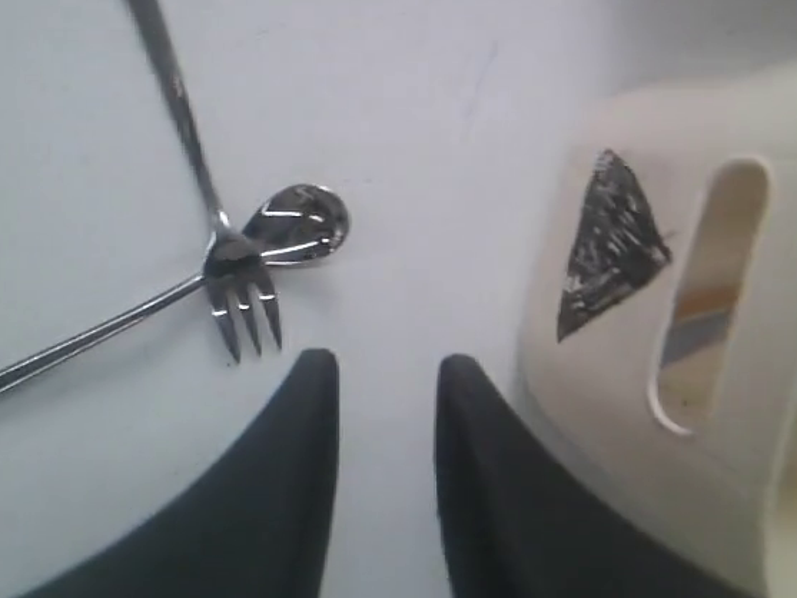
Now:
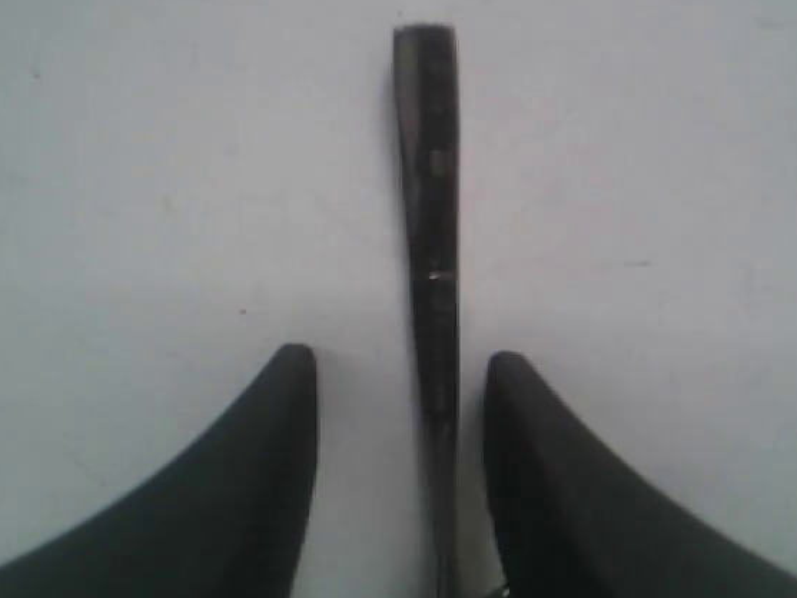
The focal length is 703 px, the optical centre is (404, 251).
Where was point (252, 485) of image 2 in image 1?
on the gripper
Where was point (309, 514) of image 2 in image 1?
on the gripper
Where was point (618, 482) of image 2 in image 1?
on the gripper
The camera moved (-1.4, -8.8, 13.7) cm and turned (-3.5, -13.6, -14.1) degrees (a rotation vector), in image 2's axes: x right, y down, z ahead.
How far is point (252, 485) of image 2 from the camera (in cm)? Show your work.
Match in image 1: it moves with the camera, so can't triangulate
Estimated depth ≈ 7.8 cm
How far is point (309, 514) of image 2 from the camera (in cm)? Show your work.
Match in image 1: it moves with the camera, so can't triangulate
Estimated depth ≈ 9.7 cm
